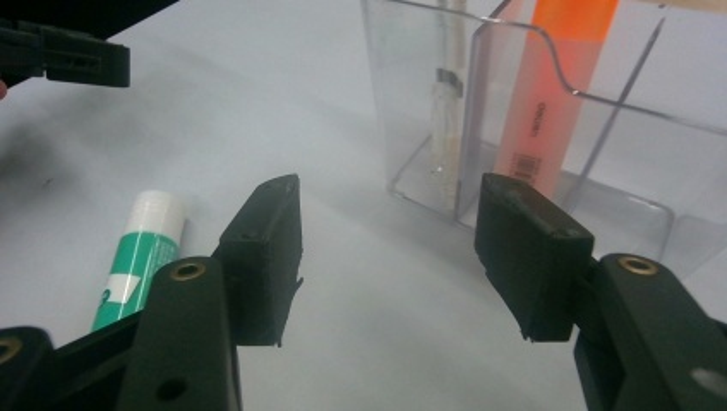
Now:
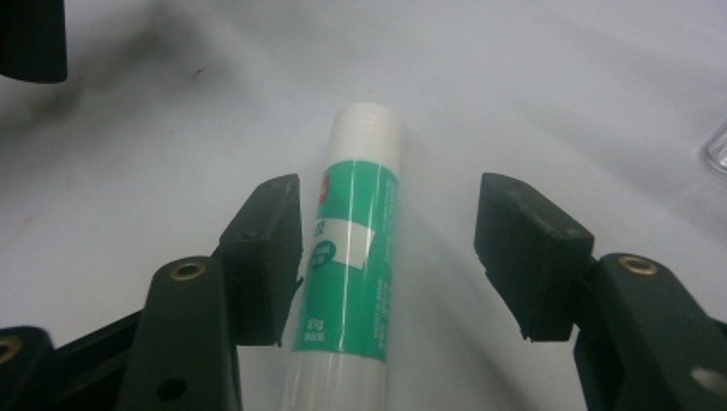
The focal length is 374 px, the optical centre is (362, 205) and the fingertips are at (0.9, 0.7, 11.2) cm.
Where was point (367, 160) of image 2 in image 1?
[149, 231]
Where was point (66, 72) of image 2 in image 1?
out of view
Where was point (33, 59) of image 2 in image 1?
out of view
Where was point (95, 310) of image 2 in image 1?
out of view
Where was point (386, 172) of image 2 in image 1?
[164, 238]
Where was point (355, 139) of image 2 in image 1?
[143, 217]
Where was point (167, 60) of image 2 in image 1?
[22, 176]
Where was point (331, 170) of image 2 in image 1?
[122, 240]
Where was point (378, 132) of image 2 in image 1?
[161, 212]
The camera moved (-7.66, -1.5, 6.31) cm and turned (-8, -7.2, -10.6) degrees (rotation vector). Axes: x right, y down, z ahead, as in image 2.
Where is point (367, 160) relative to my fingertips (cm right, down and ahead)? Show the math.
Same point in image 1: (149, 231)
Lens distortion: small
Without the rotation = (149, 231) rotated by (8, 7.2, 10.6) degrees = (210, 146)
Disparity in x = 210 - 367 = -157 px
Pixels from centre = 210 - 362 = -152 px
Depth = (focal length * move right - pixels from centre * move ahead) / disparity = (374 * (-7.66) - (-152) * 6.31) / (-157) = (-2864.84 - (-959.12)) / (-157) = -1905.72 / (-157) = 12.1 cm
Right of the camera = (x - centre x) * depth / focal length = (367 - 362) * 12.1 / 374 = 0.2 cm
Down from the camera = (y - centre y) * depth / focal length = (160 - 205) * 12.1 / 374 = -1.5 cm
Offset = (right, down, depth) - fingertips = (0.2, -1.5, 12.1) - (0.9, 0.7, 11.2) = (-0.7, -2.2, 0.9) cm
Between the fingers? maybe
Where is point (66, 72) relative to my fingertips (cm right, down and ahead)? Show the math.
Same point in image 1: out of view, so can't triangulate
Depth by eye ~ 16.5 cm
Right of the camera = (x - centre x) * depth / focal length = (66 - 362) * 16.5 / 374 = -13.1 cm
Down from the camera = (y - centre y) * depth / focal length = (72 - 205) * 16.5 / 374 = -5.9 cm
Offset = (right, down, depth) - fingertips = (-13.1, -5.9, 16.5) - (0.9, 0.7, 11.2) = (-14.0, -6.6, 5.3) cm
Between the fingers? no
